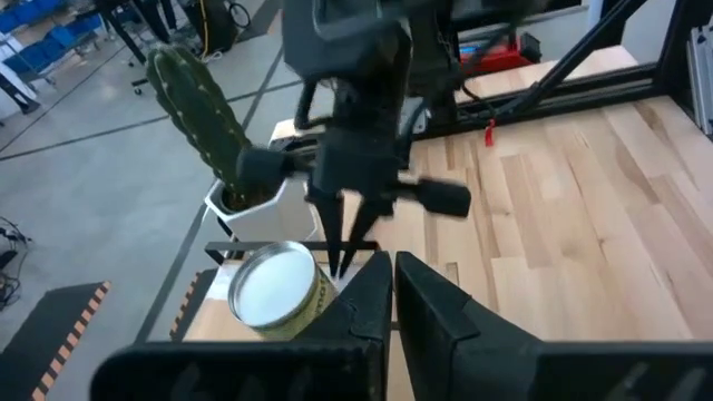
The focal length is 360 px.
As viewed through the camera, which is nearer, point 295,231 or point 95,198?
point 295,231

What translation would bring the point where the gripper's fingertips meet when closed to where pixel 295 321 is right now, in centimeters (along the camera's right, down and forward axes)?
(-5.2, 5.8, 12.8)

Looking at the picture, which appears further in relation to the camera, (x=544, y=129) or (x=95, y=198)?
(x=95, y=198)

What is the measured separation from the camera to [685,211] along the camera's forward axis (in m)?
0.447

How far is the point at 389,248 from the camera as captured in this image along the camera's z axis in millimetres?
546

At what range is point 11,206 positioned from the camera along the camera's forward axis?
3.109 metres

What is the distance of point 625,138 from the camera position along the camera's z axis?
551 millimetres

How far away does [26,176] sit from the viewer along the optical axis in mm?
3479

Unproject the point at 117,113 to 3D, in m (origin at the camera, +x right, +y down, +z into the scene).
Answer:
(-2.649, -0.993, 3.909)

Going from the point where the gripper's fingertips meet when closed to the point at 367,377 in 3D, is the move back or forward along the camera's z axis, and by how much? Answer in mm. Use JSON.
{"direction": "back", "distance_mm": 73}

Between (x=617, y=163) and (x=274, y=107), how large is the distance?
8.918ft

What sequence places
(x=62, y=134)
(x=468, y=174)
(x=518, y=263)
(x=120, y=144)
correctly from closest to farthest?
(x=518, y=263)
(x=468, y=174)
(x=120, y=144)
(x=62, y=134)

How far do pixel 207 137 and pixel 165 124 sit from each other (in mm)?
3390

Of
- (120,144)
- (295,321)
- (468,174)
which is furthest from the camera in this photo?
(120,144)

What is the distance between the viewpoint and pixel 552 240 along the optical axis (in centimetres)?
47.5

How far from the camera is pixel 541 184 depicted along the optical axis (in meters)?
0.542

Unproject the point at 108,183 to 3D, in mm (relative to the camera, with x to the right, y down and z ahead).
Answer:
(-2030, -167, 2891)

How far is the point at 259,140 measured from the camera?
2.619 meters

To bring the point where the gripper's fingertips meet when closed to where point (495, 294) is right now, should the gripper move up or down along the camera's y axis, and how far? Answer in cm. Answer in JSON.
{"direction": "down", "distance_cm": 9.4}

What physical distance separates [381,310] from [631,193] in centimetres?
55.7

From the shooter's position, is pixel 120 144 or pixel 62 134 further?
pixel 62 134

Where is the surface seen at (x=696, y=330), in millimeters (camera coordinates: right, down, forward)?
(340, 128, 361)

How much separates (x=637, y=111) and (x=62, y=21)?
263.46 inches

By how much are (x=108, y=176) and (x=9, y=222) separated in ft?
2.470

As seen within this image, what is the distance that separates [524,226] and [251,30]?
186.26 inches

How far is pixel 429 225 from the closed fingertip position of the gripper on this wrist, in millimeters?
455

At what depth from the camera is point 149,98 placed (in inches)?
154.97
